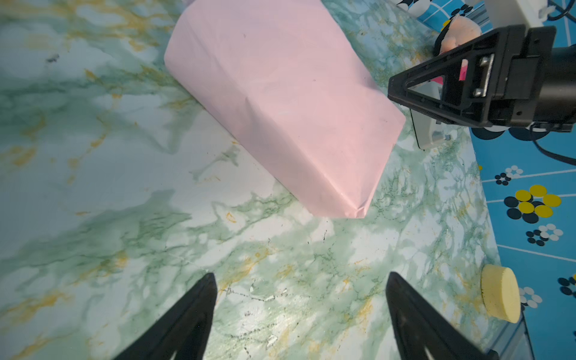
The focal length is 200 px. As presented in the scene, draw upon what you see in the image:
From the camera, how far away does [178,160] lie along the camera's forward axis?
184mm

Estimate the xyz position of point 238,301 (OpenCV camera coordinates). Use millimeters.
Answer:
(-58, 118, 190)

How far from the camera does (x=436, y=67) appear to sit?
169mm

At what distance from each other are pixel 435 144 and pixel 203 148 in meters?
0.412

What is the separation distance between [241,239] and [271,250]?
0.035m

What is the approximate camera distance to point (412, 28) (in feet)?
1.596

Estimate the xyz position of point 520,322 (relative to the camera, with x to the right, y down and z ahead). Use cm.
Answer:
(55.2, 37.0, 50.8)

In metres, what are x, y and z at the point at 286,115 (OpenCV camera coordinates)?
(-0.011, -0.040, 0.165)

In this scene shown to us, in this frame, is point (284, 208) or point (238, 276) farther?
point (284, 208)

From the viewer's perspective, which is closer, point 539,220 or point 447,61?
point 447,61

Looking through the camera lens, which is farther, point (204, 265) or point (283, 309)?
point (283, 309)

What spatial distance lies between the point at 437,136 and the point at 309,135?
0.335 m

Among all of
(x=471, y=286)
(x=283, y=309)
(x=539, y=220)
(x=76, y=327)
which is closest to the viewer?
(x=76, y=327)

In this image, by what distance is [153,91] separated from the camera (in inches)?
7.21

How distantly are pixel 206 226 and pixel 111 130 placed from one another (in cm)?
10.6

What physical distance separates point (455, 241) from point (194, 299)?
50.4 centimetres

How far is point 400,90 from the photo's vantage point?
0.191 metres

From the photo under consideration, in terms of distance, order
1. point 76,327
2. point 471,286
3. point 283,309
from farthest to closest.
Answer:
point 471,286
point 283,309
point 76,327

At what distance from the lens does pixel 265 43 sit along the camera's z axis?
166mm

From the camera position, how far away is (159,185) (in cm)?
17.4

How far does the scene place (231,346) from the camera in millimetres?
180

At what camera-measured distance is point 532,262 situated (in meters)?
0.512

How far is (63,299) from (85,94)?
139 millimetres
